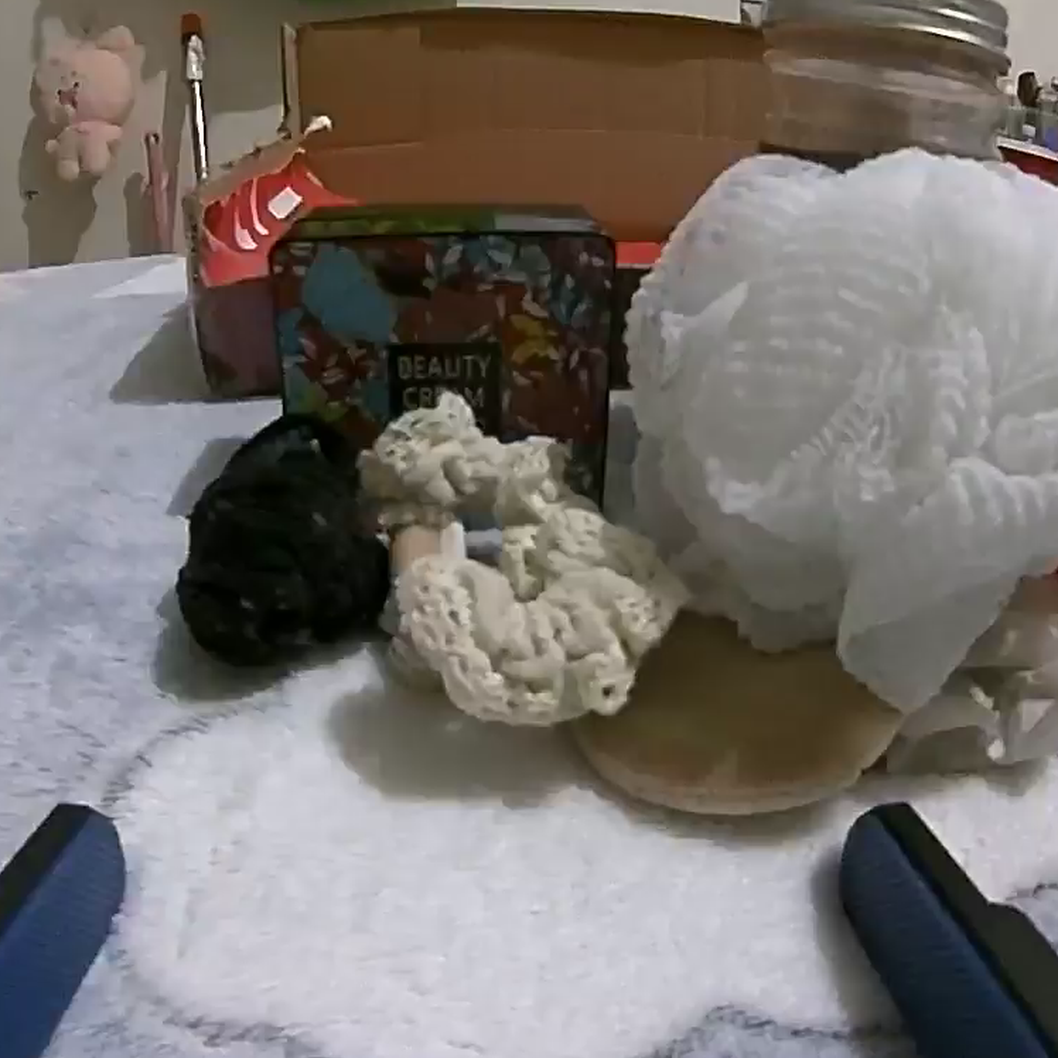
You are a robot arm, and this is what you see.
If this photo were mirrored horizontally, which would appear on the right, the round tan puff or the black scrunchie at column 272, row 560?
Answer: the black scrunchie
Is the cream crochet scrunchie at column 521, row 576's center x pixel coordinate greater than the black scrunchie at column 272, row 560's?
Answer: yes
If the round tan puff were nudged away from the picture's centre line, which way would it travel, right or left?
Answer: right
